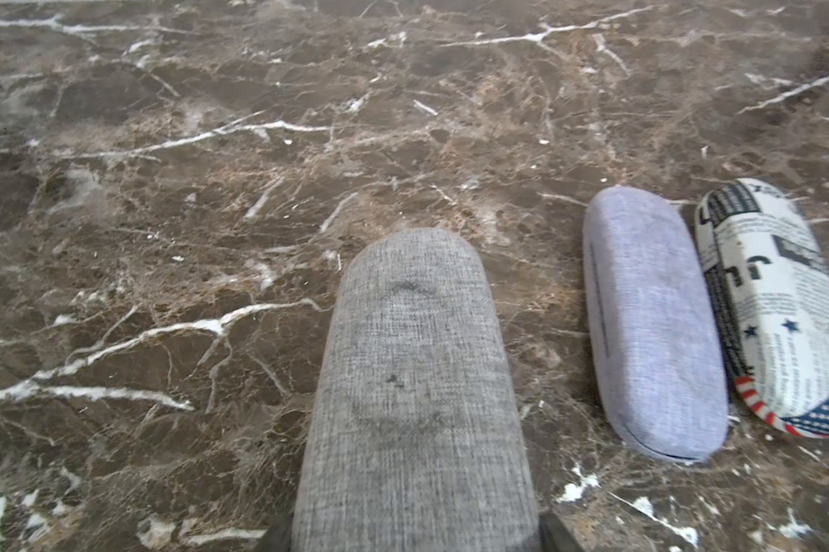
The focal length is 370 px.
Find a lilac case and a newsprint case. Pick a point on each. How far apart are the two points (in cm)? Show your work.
Lilac case: pixel (651, 325), depth ≈ 18.7 cm
Newsprint case: pixel (780, 308), depth ≈ 19.6 cm
Offset across the image ≈ 7.5 cm
Depth offset = 19.6 − 18.7 = 0.9 cm
Total distance = √(offset across the image² + depth offset²) = √(7.5² + 0.9²) = 7.6 cm
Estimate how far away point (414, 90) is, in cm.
32.9
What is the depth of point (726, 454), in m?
0.199
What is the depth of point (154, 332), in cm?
21.6
